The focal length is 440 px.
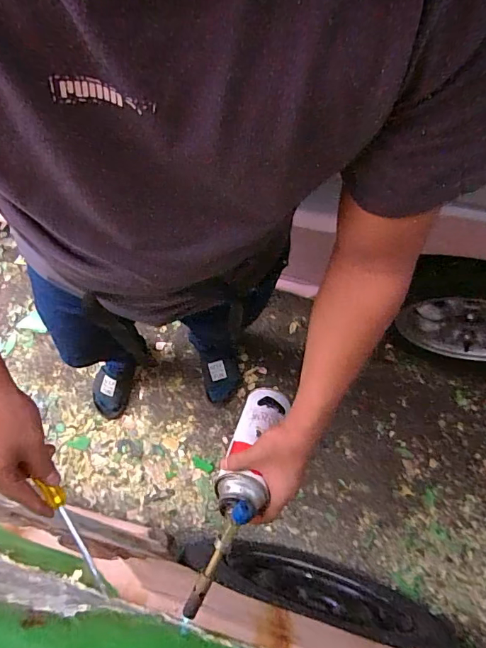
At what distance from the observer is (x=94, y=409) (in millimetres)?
1299

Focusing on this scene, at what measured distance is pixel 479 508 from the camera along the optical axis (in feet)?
3.820

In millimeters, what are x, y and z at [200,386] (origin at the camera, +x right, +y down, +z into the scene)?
(-124, 184, 1300)

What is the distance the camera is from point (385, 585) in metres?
1.112

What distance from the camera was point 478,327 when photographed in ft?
3.350

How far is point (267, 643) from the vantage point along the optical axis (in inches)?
19.67

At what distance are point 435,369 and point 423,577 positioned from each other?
1.783 feet

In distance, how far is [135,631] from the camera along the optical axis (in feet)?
1.432

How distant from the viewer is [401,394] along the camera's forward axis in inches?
49.94

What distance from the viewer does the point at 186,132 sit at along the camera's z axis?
247 mm

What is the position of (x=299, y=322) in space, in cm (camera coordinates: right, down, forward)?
(17.2, -0.3, 135.5)

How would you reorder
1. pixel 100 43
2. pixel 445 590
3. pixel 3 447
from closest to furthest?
1. pixel 100 43
2. pixel 3 447
3. pixel 445 590

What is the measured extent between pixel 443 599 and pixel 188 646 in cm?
93.8

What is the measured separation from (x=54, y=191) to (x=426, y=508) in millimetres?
1226

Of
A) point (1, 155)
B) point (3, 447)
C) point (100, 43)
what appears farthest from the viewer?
point (3, 447)

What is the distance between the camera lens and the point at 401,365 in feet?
4.211

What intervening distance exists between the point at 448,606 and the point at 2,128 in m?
1.343

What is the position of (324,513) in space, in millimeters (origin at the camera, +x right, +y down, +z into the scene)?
(218, 509, 1190)

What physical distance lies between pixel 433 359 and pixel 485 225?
485 millimetres

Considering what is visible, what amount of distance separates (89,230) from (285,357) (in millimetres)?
1048

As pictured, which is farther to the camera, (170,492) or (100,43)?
(170,492)

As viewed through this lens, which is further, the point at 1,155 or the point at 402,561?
the point at 402,561

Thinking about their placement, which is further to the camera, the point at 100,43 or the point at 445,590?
the point at 445,590
